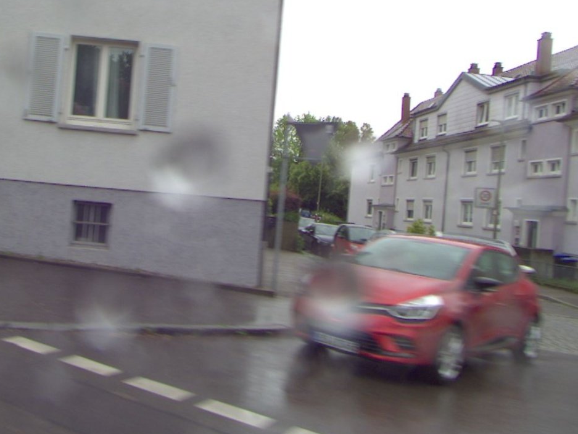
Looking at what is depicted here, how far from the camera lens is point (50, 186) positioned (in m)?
9.75

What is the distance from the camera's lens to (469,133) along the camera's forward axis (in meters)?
37.0

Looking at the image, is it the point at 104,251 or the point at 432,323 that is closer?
the point at 432,323

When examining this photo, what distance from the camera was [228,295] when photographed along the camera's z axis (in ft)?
32.5

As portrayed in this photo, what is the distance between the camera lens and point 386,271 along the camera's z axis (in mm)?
7047

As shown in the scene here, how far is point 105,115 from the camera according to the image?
10.1m

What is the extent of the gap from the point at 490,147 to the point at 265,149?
2589 cm

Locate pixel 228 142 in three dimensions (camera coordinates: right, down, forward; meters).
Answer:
(-1.05, -1.22, 10.34)

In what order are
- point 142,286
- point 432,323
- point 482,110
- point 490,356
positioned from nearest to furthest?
point 432,323, point 490,356, point 142,286, point 482,110

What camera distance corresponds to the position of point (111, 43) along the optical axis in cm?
1004

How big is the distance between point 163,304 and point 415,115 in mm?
37075

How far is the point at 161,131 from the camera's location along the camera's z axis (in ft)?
32.9

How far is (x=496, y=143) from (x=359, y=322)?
95.7 feet

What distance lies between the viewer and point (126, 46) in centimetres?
1010

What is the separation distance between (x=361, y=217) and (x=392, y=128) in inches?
325

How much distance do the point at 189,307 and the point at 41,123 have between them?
12.8 feet

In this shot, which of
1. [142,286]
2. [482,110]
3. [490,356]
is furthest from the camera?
[482,110]

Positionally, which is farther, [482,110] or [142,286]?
[482,110]

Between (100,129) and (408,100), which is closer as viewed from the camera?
(100,129)

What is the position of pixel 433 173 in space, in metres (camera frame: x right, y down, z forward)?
(8.97, -2.71, 40.72)

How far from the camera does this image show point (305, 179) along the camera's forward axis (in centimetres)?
7272

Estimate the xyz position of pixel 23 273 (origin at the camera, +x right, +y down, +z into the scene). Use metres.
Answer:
(-3.84, 0.80, 8.37)

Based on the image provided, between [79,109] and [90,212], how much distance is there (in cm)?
172
